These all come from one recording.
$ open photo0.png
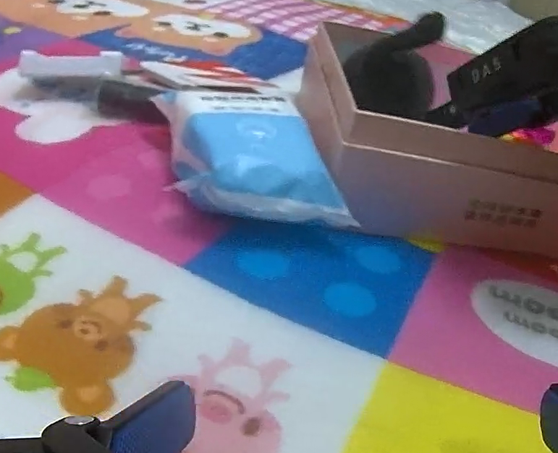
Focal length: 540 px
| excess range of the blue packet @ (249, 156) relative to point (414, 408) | 6.2 cm |
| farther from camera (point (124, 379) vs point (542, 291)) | point (542, 291) |
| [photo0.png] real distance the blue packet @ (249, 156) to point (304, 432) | 12.8 cm |
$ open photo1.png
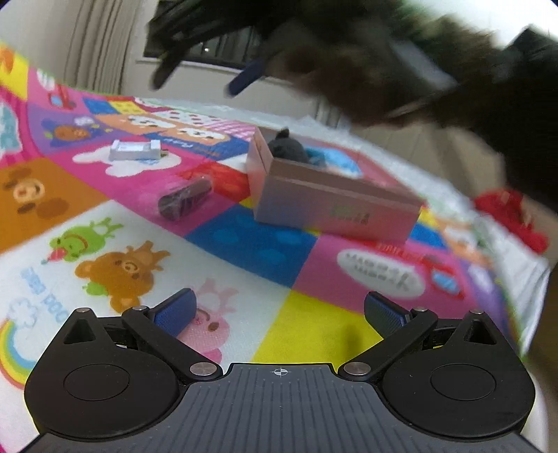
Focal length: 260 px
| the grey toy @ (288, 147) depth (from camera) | 31.1 cm |
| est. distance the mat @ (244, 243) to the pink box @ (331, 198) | 10.1 cm |
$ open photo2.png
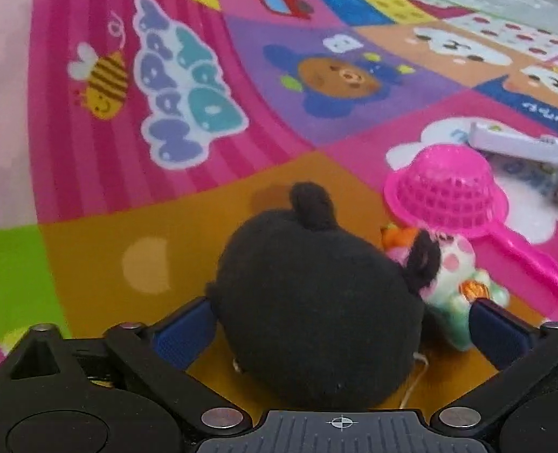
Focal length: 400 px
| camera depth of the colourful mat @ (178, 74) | 28.5 cm |
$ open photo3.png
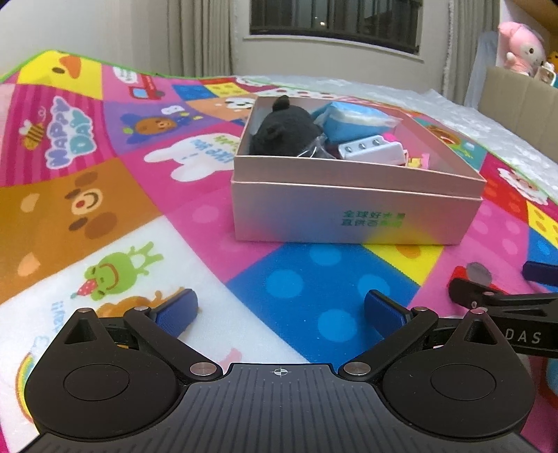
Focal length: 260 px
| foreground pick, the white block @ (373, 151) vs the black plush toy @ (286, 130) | the white block |
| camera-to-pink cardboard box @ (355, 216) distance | 17.4 cm |
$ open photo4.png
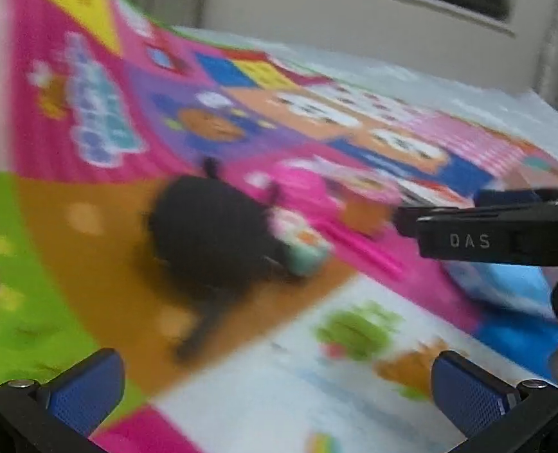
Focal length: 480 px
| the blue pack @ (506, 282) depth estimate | 32.4 cm |
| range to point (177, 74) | 63.2 cm |
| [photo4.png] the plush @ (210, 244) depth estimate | 28.2 cm |
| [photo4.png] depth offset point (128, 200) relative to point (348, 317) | 6.2 cm |
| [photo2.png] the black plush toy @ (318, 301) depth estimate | 13.0 cm |
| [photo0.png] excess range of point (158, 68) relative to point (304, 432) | 21.0 cm |
